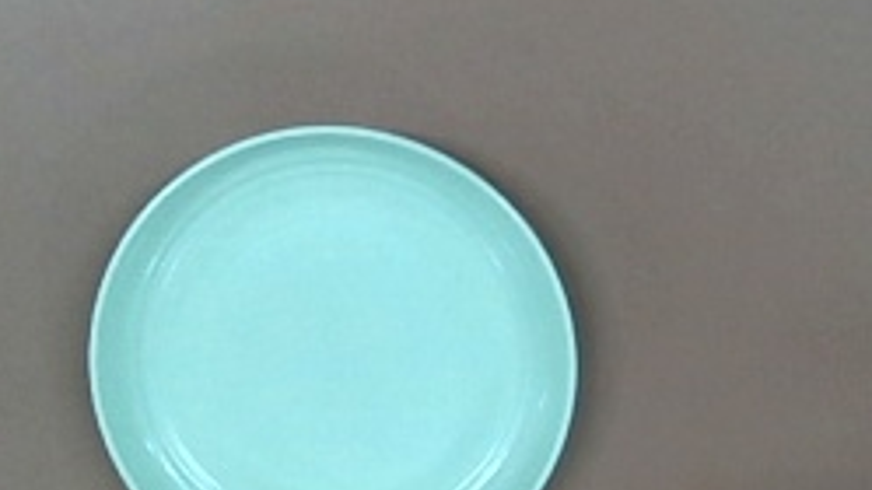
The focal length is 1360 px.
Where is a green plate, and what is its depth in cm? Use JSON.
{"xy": [330, 362], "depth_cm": 57.5}
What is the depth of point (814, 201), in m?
0.57
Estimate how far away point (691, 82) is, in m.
0.56
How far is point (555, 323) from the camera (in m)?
0.55
